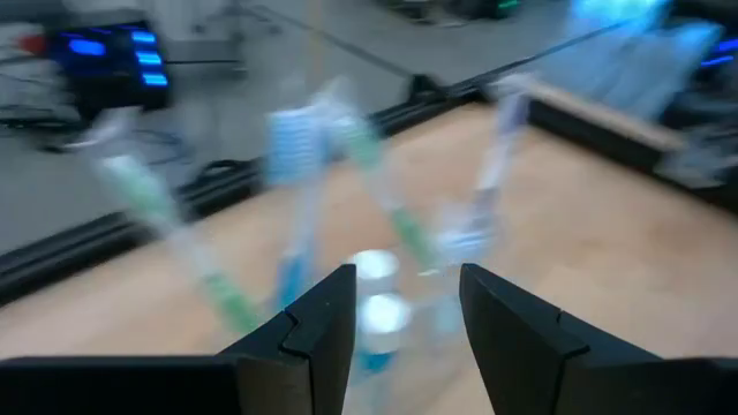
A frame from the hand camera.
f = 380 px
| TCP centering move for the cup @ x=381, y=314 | left by 6 millimeters / down by 50 millimeters |
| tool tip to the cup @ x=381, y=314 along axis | 52 millimeters |
